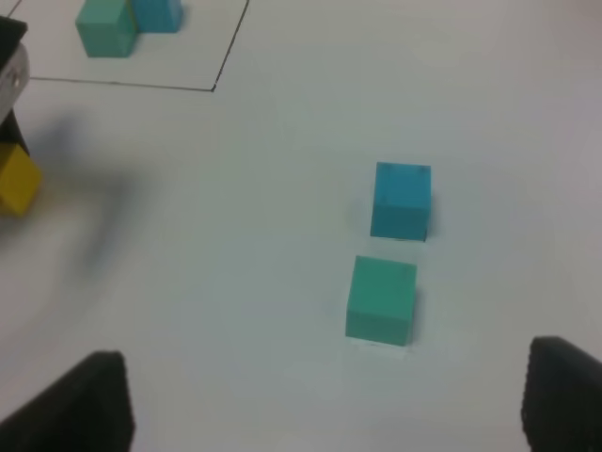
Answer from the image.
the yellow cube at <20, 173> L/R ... left
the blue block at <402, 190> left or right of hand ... right
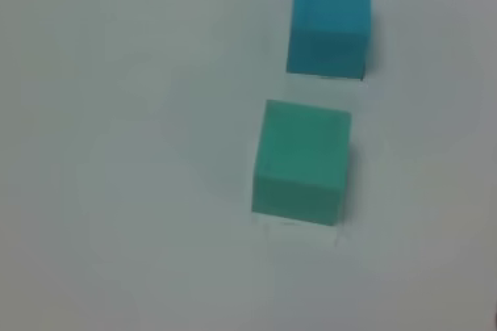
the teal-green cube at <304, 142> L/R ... right
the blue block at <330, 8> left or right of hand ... right
